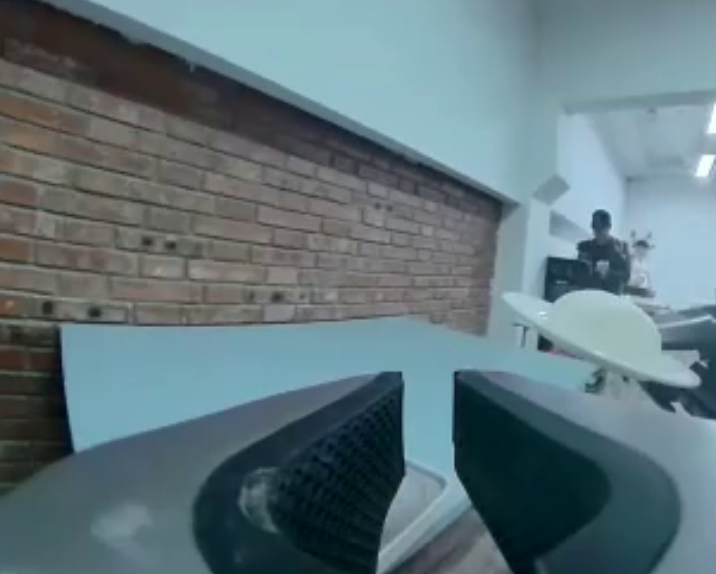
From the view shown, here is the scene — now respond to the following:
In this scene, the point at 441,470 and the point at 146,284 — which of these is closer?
the point at 441,470

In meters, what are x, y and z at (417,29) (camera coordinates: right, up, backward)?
(0.207, 0.990, -1.148)

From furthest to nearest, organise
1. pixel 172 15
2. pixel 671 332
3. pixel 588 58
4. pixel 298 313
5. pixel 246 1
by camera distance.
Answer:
pixel 588 58
pixel 298 313
pixel 246 1
pixel 172 15
pixel 671 332

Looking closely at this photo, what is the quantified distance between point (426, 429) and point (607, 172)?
4776mm

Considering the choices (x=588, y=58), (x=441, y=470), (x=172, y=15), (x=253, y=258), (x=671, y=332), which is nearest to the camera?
(x=671, y=332)

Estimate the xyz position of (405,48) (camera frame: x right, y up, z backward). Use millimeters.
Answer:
(156, 874, -1130)

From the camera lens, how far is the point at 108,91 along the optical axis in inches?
27.73

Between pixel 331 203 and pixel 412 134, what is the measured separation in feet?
1.328

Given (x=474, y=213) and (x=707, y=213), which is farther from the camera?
(x=707, y=213)

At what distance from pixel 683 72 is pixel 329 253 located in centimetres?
219.3

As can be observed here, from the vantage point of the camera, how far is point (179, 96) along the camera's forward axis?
819mm

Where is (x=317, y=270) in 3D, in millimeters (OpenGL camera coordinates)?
(-138, 54, -1241)

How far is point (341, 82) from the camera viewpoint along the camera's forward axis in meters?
0.986

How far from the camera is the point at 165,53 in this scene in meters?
0.759

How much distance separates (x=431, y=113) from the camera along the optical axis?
1.300 metres

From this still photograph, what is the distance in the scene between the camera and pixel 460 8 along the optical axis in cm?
130.1

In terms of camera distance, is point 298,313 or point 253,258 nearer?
point 253,258

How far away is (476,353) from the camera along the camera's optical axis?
1081 mm

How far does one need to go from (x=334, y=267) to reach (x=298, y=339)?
0.339 metres

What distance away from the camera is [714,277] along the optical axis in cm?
383.5

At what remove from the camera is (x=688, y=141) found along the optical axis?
134.67 inches

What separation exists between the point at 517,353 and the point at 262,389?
801 millimetres

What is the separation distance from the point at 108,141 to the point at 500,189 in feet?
5.773
